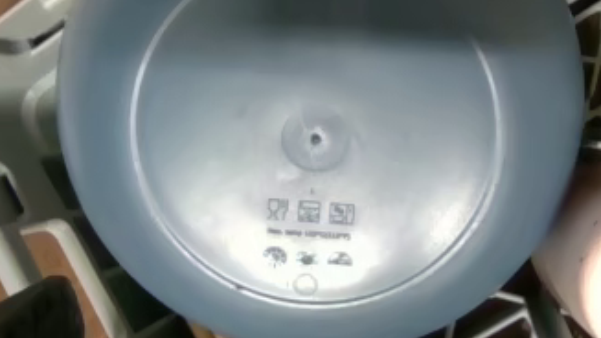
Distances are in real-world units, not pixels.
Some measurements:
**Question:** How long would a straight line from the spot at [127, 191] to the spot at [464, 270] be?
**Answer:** It's about 11.6cm.

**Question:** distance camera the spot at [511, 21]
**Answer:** Maybe 17.6cm.

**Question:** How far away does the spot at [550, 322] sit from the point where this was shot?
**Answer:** Somewhere near 26.3cm.

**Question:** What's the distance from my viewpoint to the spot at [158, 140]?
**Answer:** I'd say 19.9cm.

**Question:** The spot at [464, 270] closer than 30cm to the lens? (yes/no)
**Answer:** yes

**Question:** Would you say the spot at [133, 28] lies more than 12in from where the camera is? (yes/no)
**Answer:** no

